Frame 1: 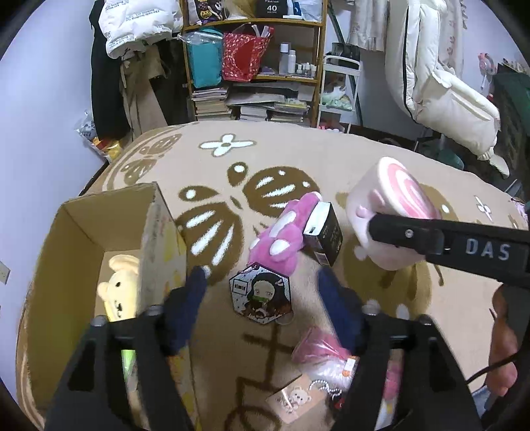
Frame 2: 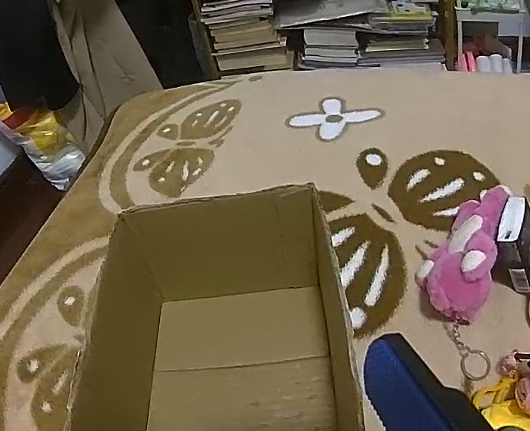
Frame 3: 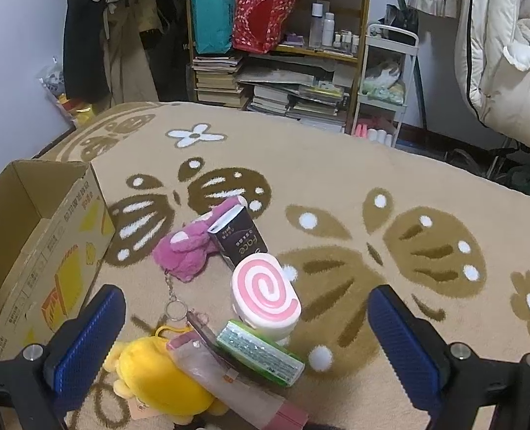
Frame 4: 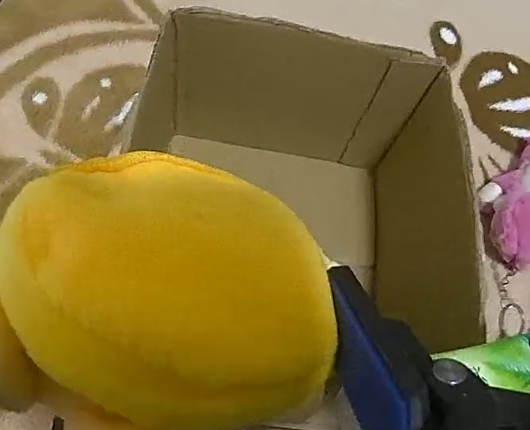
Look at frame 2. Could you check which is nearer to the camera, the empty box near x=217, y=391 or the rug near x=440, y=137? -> empty box
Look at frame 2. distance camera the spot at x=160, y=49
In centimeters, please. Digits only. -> 122.0
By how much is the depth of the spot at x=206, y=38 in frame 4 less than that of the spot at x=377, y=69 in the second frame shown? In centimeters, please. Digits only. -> 42.4
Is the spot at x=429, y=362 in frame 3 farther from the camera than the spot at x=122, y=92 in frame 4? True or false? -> false
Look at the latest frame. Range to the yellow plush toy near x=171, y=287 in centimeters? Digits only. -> 8.7
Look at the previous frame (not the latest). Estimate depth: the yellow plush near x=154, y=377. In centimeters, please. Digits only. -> 20.7
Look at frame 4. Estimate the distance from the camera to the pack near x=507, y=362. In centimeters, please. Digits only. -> 12.9
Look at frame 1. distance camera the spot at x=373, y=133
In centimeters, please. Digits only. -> 123.2
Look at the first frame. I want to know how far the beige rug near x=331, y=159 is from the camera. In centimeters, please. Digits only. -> 37.4
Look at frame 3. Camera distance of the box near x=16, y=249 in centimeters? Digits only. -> 31.1
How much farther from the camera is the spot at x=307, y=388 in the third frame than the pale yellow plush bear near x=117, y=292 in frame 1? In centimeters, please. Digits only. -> 9.7
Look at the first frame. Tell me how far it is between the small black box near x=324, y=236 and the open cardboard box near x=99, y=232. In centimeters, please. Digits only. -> 27.2
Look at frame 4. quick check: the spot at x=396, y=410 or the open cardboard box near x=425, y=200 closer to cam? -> spot at x=396, y=410
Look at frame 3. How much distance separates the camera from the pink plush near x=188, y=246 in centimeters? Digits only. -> 29.6
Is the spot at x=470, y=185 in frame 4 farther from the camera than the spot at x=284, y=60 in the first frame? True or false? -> false
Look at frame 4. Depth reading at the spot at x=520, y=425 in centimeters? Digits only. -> 7.4
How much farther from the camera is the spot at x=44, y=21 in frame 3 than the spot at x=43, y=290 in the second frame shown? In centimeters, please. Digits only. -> 38.3
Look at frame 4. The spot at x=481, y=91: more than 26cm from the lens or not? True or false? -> true
